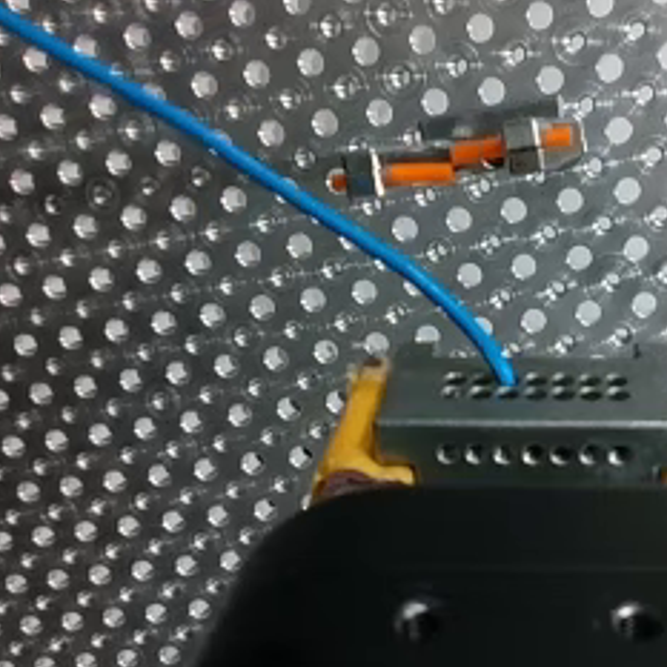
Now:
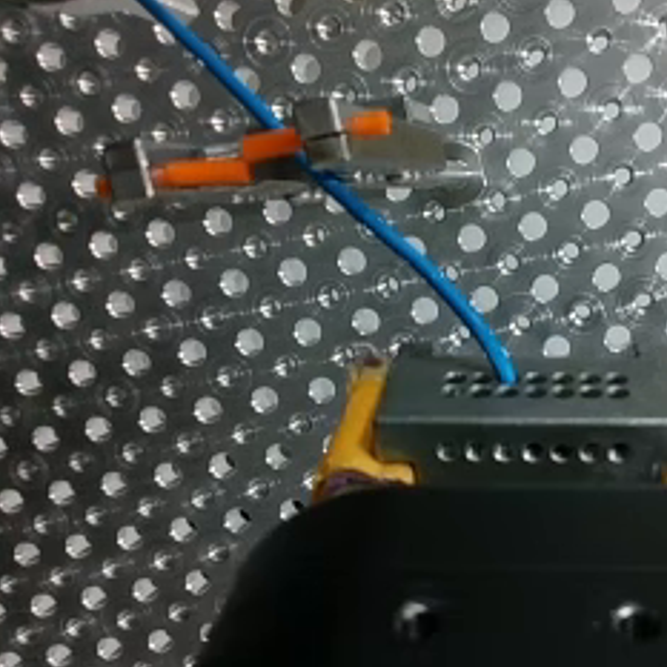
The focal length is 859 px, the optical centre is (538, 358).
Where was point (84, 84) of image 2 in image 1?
[225, 53]
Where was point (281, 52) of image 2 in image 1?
[402, 25]
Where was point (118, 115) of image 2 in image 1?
[255, 83]
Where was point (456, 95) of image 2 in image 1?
[561, 67]
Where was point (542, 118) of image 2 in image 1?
[640, 88]
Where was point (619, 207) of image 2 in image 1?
out of view
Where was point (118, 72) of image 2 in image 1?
[256, 43]
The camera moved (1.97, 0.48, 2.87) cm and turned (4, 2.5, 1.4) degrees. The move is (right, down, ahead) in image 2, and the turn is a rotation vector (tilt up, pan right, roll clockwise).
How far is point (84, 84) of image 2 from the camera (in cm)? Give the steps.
Same point in image 1: (225, 53)
Lens distortion: small
With the camera's turn undone = (225, 53) rotated by (-4, -2.5, -1.4) degrees = (183, 123)
Parallax in x = 183 - 84 = 99 px
Pixels from centre = 183 - 538 = -355 px
Depth = (focal length * move right - pixels from centre * move ahead) / parallax = (859 * 1.97 - (-355) * 2.87) / 99 = (1692.23 - (-1018.85)) / 99 = 2711.08 / 99 = 27.4 cm
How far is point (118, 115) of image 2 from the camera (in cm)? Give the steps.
Same point in image 1: (255, 83)
Lens distortion: small
With the camera's turn undone = (255, 83) rotated by (-4, -2.5, -1.4) degrees = (213, 151)
Parallax in x = 213 - 118 = 95 px
Pixels from centre = 213 - 538 = -325 px
Depth = (focal length * move right - pixels from centre * move ahead) / parallax = (859 * 1.97 - (-325) * 2.87) / 95 = (1692.23 - (-932.75)) / 95 = 2624.98 / 95 = 27.6 cm
